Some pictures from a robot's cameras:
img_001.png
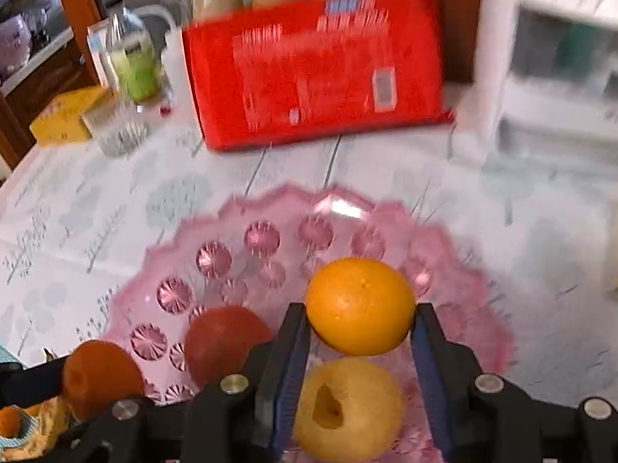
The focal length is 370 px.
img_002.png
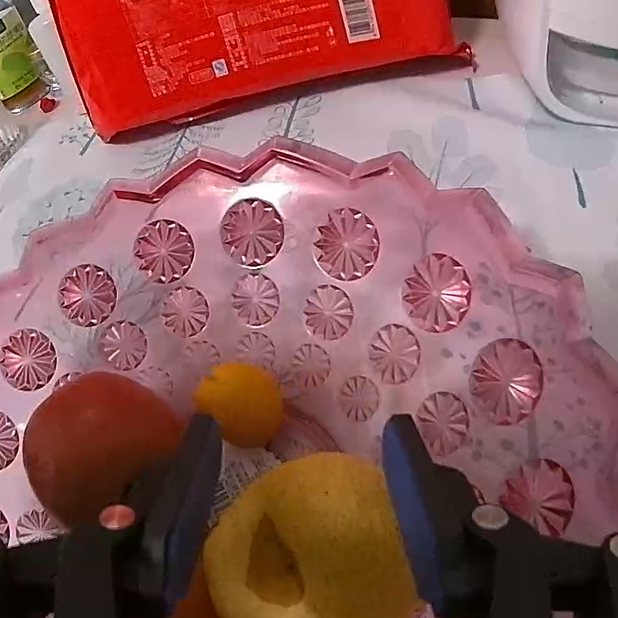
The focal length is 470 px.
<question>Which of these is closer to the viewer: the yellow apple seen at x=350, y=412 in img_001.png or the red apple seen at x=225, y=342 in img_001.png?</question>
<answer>yellow apple</answer>
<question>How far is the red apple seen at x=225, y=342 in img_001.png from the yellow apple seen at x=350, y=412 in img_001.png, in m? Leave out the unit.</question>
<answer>0.090</answer>
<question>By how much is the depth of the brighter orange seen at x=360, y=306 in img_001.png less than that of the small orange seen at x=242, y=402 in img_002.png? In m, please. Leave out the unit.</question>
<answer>0.077</answer>
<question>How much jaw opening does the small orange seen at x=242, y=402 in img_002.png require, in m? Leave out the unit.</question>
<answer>0.036</answer>
